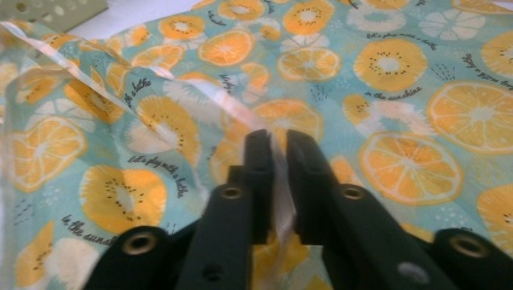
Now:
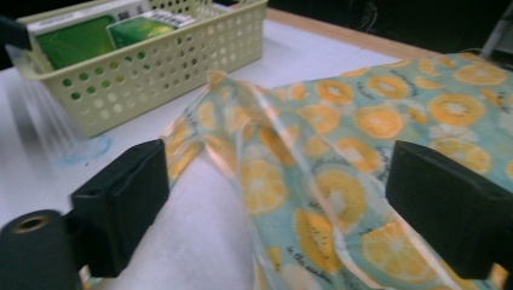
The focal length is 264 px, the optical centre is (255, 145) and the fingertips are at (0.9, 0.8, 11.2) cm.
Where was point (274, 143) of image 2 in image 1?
[87, 94]
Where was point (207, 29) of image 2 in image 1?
out of view
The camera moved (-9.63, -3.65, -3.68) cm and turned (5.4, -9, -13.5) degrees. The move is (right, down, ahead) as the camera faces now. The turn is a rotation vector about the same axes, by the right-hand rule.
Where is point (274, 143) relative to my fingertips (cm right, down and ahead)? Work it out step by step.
In image 1: (87, 94)
Lens distortion: small
With the camera's turn undone = (87, 94) rotated by (-5.4, 9, 13.5) degrees = (154, 93)
Parallax in x = 154 - 274 = -120 px
Pixels from centre = 154 - 255 = -101 px
Depth = (focal length · move right - pixels from centre · move ahead) / parallax = (264 · (-9.63) - (-101) · (-3.68)) / (-120) = (-2542.32 - 371.68) / (-120) = -2914 / (-120) = 24.3 cm
Right of the camera = (x - centre x) · depth / focal length = (274 - 255) · 24.3 / 264 = 1.7 cm
Down from the camera = (y - centre y) · depth / focal length = (143 - 145) · 24.3 / 264 = -0.2 cm
Offset = (right, down, depth) - fingertips = (1.7, -0.2, 24.3) - (0.9, 0.8, 11.2) = (0.8, -1.0, 13.1) cm
If I closed now, would that point be between the fingertips? no
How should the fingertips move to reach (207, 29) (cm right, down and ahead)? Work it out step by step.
In image 1: out of view, so can't triangulate
Depth ≈ 31.1 cm
Right of the camera = (x - centre x) · depth / focal length = (207 - 255) · 31.1 / 264 = -5.7 cm
Down from the camera = (y - centre y) · depth / focal length = (29 - 145) · 31.1 / 264 = -13.7 cm
Offset = (right, down, depth) - fingertips = (-5.7, -13.7, 31.1) - (0.9, 0.8, 11.2) = (-6.6, -14.5, 19.9) cm
If I closed now, would that point be between the fingertips? no
